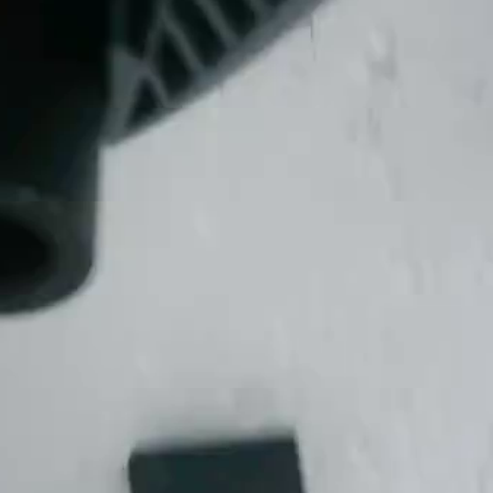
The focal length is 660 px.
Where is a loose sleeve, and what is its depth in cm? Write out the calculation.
Location: (218, 486)
Opposite edges: (128, 492), (301, 472)
Apparent span = √((301 − 128)² + (492 − 472)²) = 174 px
Physical span ≈ 6.8 cm
Depth = focal length × physical span ÷ apparent span = 660 × 6.8 ÷ 174 = 25.8 cm
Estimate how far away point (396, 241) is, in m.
0.282
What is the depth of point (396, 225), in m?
0.283
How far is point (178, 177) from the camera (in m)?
0.282
